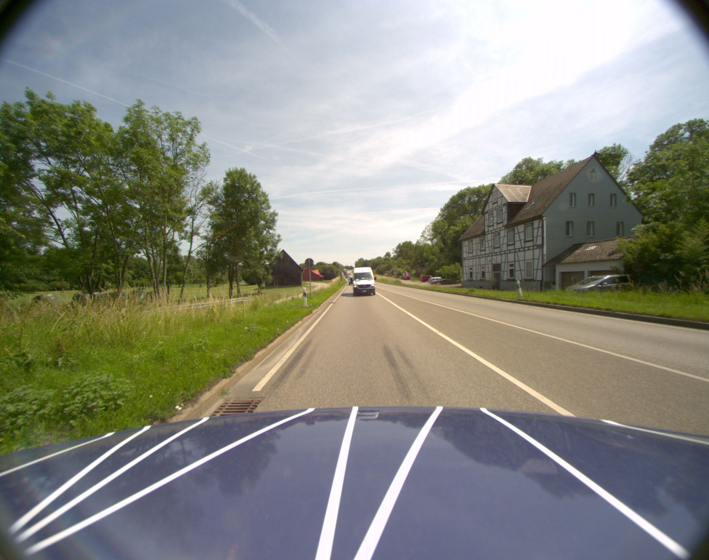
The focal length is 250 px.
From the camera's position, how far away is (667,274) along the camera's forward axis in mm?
16333

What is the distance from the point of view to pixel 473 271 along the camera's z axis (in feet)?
129

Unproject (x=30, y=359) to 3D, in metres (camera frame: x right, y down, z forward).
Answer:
(-5.44, 1.28, 4.16)

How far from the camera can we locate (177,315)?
620 centimetres

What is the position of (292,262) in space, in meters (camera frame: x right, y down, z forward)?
(-18.32, -5.96, 71.58)

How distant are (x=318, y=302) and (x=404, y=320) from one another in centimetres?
787

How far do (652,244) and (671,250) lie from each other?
954 mm

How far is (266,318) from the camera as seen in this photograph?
957cm

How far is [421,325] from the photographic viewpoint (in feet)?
27.5

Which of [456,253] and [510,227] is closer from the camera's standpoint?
[510,227]

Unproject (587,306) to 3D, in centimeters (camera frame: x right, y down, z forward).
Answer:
(894, 93, 960)

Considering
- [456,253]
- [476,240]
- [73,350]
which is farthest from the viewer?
[456,253]

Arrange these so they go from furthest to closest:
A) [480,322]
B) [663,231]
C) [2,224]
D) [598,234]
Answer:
[598,234] > [663,231] > [2,224] > [480,322]

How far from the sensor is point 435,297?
19.1m

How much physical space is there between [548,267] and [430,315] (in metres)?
23.5

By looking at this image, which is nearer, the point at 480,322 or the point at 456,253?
the point at 480,322

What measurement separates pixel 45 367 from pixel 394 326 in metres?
7.63

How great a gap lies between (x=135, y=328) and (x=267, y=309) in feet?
21.2

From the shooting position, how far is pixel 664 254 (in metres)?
17.2

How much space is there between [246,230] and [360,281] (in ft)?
39.2

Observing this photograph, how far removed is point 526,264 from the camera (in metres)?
28.5

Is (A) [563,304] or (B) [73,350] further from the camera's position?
(A) [563,304]

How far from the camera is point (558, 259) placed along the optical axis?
989 inches
